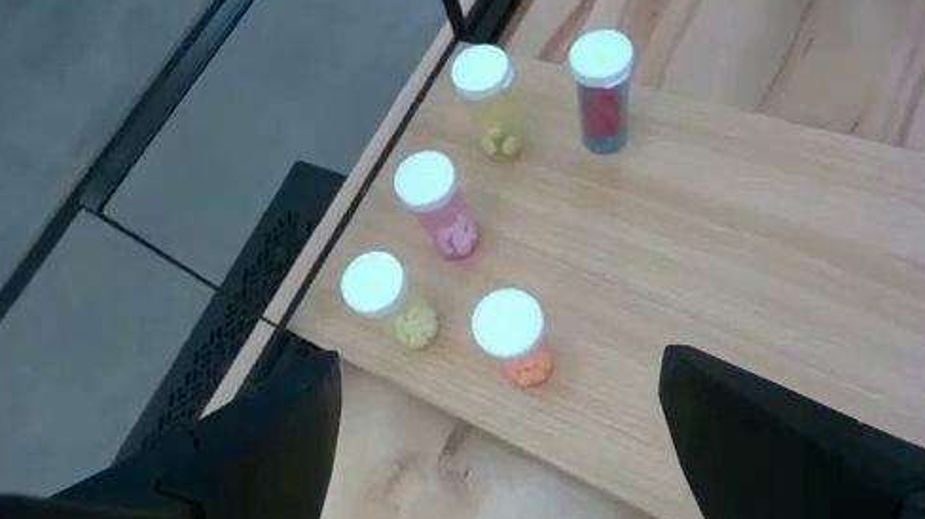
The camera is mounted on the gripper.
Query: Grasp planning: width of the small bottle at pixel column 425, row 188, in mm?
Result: 21 mm.
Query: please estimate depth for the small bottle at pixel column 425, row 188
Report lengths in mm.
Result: 256 mm.
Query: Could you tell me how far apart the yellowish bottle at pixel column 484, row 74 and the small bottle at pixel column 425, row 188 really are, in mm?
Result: 61 mm.
